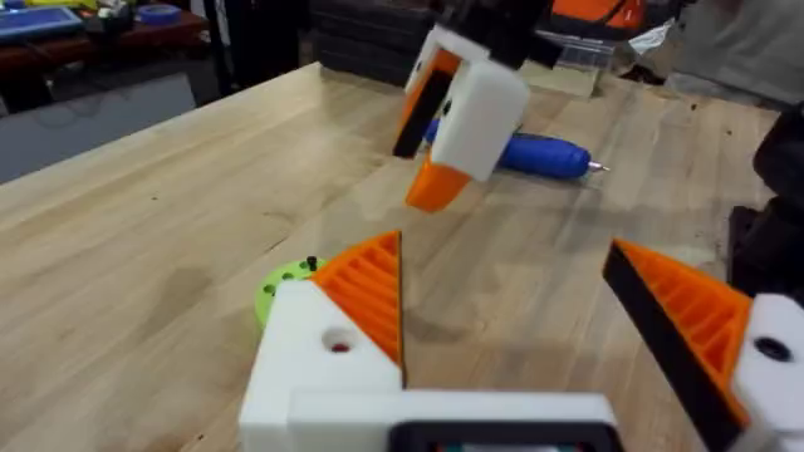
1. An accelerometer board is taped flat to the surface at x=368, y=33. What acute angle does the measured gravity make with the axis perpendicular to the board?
~86°
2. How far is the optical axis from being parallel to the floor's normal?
~53°
